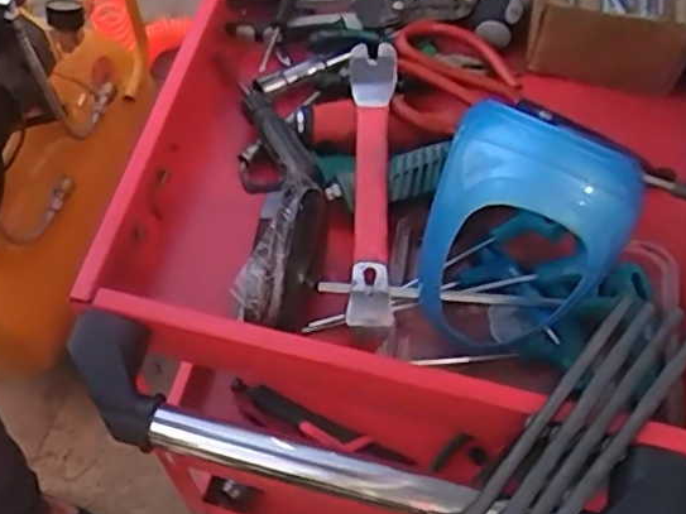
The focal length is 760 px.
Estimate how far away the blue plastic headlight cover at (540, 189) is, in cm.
45.0
